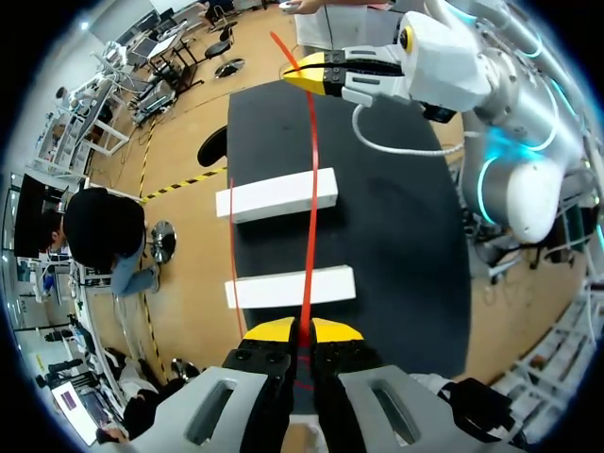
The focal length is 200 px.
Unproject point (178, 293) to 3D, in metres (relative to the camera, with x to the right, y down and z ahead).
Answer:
(-1.047, 0.488, 1.348)

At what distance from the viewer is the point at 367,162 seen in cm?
52.2

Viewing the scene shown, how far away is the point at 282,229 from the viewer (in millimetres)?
527

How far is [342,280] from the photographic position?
389 millimetres

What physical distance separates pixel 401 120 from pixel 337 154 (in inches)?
10.46

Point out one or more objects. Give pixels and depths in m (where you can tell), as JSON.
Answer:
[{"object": "worktop", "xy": [407, 244], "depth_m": 0.490}, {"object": "tape strand", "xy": [314, 178]}]

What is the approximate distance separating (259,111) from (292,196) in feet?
1.297

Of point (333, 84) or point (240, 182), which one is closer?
point (333, 84)

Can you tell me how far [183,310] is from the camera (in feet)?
4.353

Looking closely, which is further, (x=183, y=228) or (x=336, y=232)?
(x=183, y=228)

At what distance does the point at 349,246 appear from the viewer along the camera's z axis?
1.659 feet

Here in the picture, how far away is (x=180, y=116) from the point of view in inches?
61.69

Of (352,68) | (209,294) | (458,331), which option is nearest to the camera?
(352,68)

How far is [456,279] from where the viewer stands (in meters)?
0.459

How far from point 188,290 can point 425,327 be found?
1.561 m

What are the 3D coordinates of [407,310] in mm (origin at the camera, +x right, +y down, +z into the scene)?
(275, 209, 470)

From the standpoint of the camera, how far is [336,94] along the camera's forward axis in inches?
6.44

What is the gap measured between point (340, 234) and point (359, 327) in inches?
10.13
